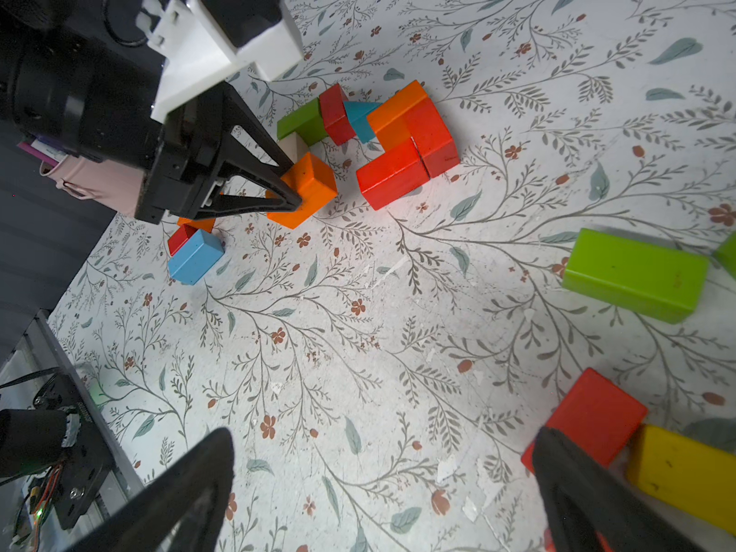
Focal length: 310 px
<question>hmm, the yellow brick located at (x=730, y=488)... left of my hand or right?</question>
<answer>right</answer>
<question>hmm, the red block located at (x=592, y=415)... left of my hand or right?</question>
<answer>right</answer>
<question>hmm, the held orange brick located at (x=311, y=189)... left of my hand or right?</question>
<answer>left</answer>
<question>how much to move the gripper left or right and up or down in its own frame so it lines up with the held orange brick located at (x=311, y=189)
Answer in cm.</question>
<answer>6.7 cm left, then 2.8 cm up</answer>
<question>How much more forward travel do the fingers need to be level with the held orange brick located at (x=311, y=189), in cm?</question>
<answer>19.8 cm</answer>
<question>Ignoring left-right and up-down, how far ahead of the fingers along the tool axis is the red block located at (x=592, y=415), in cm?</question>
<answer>4.8 cm</answer>
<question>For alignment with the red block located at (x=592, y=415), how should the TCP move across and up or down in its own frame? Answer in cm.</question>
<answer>10.2 cm right, then 4.3 cm down</answer>
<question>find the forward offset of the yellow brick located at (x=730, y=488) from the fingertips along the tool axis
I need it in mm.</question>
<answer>17 mm</answer>
